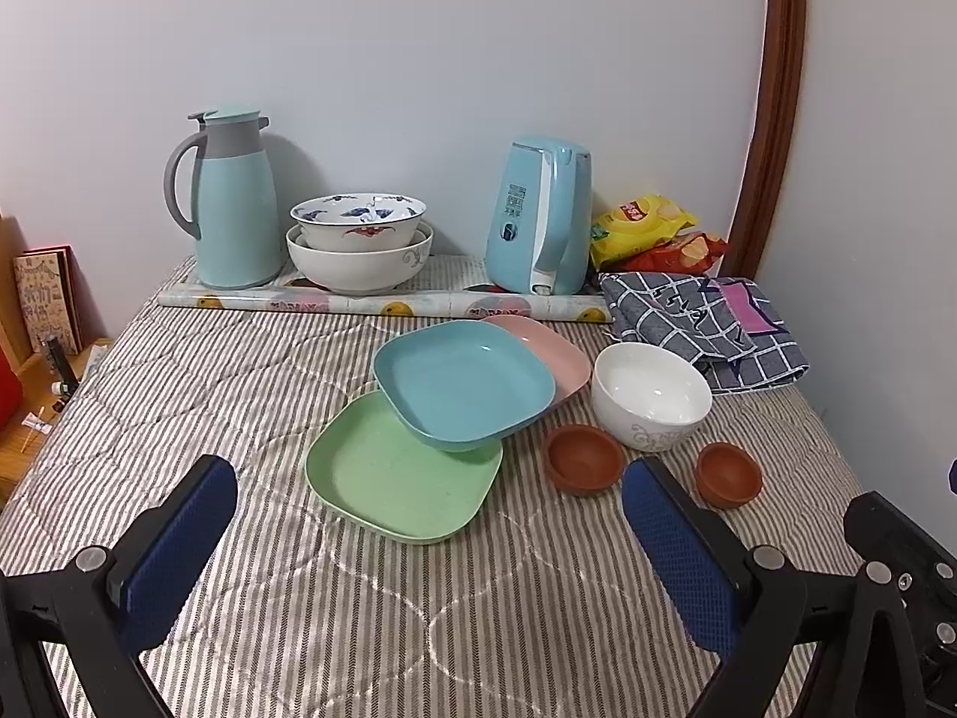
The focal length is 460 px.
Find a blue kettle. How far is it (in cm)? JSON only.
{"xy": [232, 220], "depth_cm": 55.3}
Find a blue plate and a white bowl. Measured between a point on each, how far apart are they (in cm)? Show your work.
Blue plate: at (461, 383), depth ≈ 41.5 cm
White bowl: at (648, 396), depth ≈ 43.2 cm
Difference across the image ≈ 19.6 cm
Depth difference = 43.2 - 41.5 = 1.7 cm
Straight-line distance = sqrt(difference across the image^2 + depth difference^2) = sqrt(19.6^2 + 1.7^2) = 19.7 cm
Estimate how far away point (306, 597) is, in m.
0.27
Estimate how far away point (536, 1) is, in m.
0.53
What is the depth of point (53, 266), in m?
0.65
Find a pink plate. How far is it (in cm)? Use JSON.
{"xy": [561, 352], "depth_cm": 49.3}
